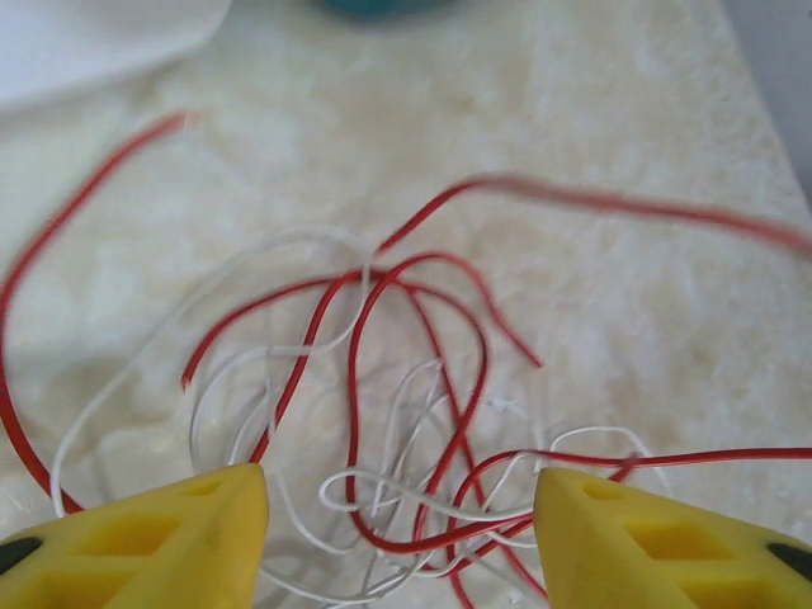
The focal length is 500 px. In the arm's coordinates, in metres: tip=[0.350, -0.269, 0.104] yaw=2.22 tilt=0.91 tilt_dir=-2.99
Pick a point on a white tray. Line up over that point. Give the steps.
White tray: at (89, 38)
Spot straight below the gripper: (261, 481)
Offset right in the picture ≈ -0.070 m
Offset up in the picture ≈ 0.115 m
Picture right, in the arm's axes = (cos(yaw), sin(yaw)) = (cos(2.22), sin(2.22)) = (-0.605, 0.797)
Picture up, in the arm's axes = (-sin(yaw), cos(yaw)) = (-0.797, -0.605)
Move = offset right × picture right + offset up × picture up = -0.070 × (-0.605, 0.797) + 0.115 × (-0.797, -0.605) = (-0.049, -0.125) m
New position = tip + move = (0.350, -0.269) + (-0.049, -0.125) = (0.301, -0.394) m
Distance to move = √((-0.049)² + (-0.125)²) = 0.134 m
Already lined up (within 0.02 m)? 0.134 ≥ 0.02, so no
